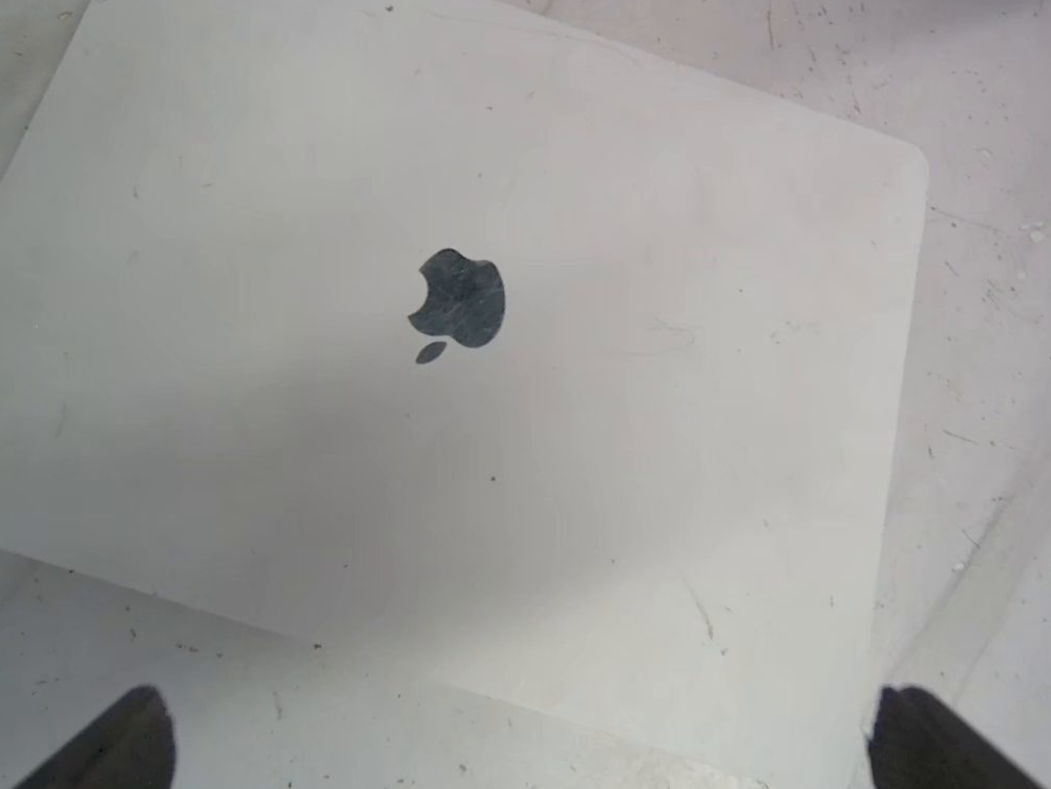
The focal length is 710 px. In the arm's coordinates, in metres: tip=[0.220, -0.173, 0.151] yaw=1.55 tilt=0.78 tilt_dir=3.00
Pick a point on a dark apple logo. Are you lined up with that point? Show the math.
Dark apple logo: at (464, 282)
Where the gripper would land if lowered straight down: (490, 639)
Error right in the image ~ -0.009 m
Error up in the image ~ 0.103 m
Image right, in the arm's axes = (cos(yaw), sin(yaw)) = (cos(1.55), sin(1.55)) = (0.021, 1.000)
Image up, in the arm's axes = (-sin(yaw), cos(yaw)) = (-1.000, 0.021)
Move = error right * image right + error up * image up = -0.009 * (0.021, 1.000) + 0.103 * (-1.000, 0.021) = (-0.103, -0.007) m
Target = tip + move = (0.220, -0.173) + (-0.103, -0.007) = (0.117, -0.180) m
Distance to move = sqrt((-0.103)**2 + (-0.007)**2) = 0.103 m
Lined up (within 0.02 m)? 0.103 >= 0.02, so no
